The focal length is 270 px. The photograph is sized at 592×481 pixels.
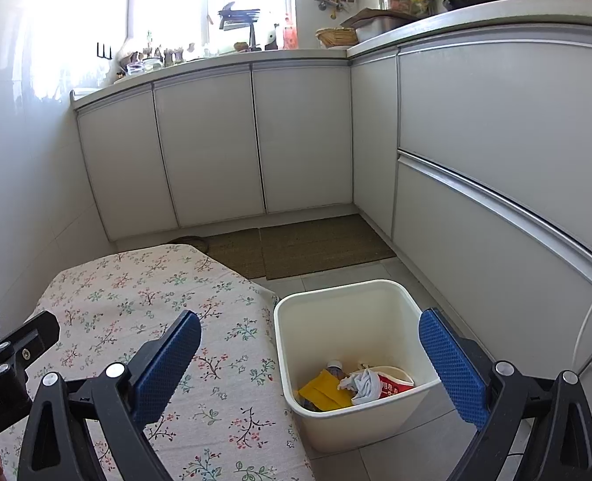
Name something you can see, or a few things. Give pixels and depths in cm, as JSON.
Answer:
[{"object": "crumpled white tissue", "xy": [361, 384], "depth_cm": 40.3}, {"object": "floral cloth", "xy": [139, 293], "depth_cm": 46.7}, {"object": "yellow wrapper", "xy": [322, 389], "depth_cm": 45.0}, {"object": "cream plastic bin", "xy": [307, 321], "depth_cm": 46.1}]

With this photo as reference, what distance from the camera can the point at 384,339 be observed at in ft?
1.614

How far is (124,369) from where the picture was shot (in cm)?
6.4

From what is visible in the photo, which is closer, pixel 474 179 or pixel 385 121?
pixel 474 179

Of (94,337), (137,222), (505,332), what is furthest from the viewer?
(137,222)

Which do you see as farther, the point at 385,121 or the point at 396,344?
the point at 385,121

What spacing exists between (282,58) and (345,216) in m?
0.767

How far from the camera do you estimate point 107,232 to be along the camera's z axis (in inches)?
42.52

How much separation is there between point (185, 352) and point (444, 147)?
2.098 ft

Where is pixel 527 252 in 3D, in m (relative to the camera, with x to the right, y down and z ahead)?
(0.396, 0.022, 0.339)

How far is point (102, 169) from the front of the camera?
3.079 feet

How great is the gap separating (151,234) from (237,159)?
0.547 m

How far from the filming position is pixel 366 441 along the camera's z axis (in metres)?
0.401

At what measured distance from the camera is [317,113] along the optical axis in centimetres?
101.0

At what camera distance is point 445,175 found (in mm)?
548

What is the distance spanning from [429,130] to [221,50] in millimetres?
1162

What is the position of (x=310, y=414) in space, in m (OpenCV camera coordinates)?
(0.014, 0.197, 0.260)

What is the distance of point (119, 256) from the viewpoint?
587mm
